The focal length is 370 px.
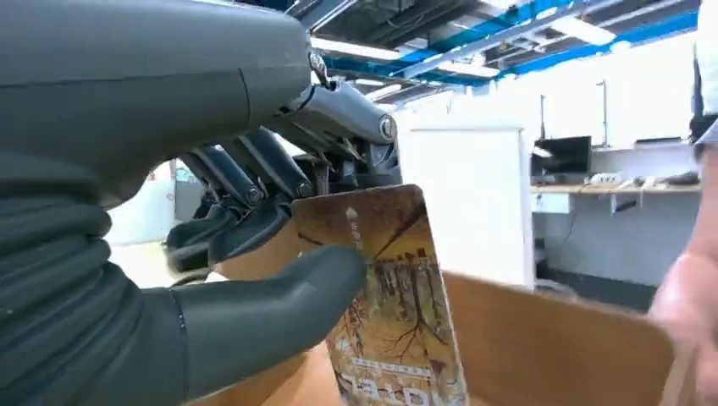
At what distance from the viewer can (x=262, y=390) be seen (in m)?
0.232

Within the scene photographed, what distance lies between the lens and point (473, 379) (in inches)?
7.09

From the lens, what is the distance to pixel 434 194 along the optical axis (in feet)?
1.304

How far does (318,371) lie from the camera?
241 millimetres

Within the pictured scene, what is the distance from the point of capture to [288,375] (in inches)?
9.66

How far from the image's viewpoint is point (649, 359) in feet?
0.399
